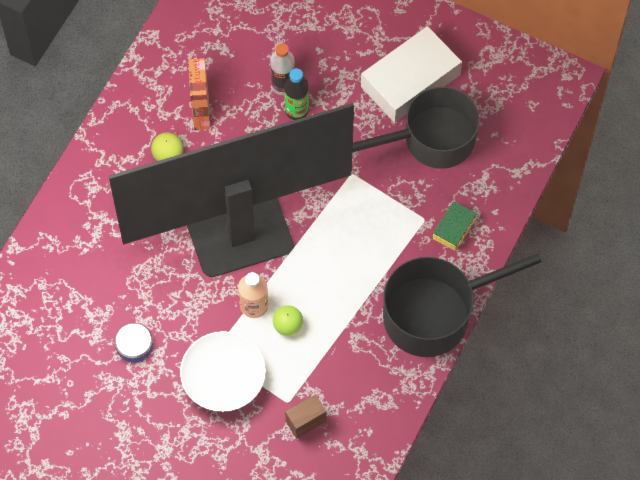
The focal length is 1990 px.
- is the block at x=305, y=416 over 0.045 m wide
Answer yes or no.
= yes
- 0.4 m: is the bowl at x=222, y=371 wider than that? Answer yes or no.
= no
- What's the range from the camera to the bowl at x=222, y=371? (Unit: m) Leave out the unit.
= 4.47
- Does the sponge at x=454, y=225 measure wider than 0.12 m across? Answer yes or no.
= no
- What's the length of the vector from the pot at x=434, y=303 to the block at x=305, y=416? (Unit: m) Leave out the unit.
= 0.42
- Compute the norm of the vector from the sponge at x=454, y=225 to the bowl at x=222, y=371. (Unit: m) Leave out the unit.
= 0.63
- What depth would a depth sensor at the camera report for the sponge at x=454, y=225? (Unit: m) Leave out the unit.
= 4.59
